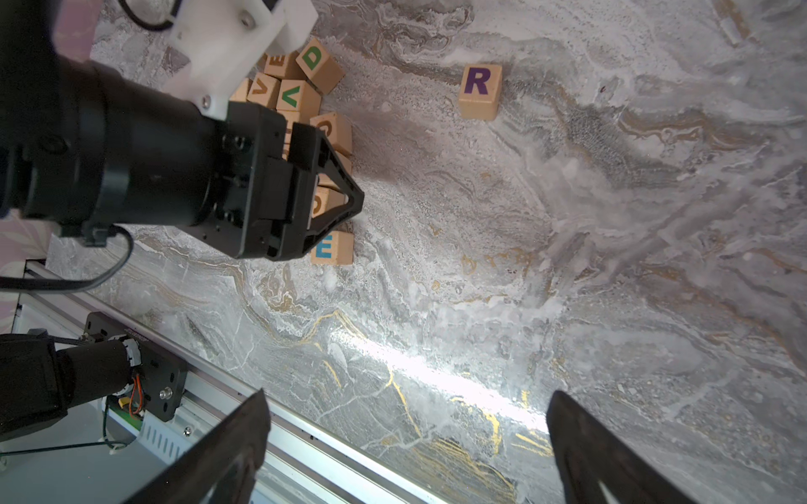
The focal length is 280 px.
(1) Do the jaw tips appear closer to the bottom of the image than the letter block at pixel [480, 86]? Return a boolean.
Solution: True
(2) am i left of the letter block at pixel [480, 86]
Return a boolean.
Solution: True
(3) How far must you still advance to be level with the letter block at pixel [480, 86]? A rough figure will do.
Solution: 19 cm
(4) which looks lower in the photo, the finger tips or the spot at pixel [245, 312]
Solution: The finger tips
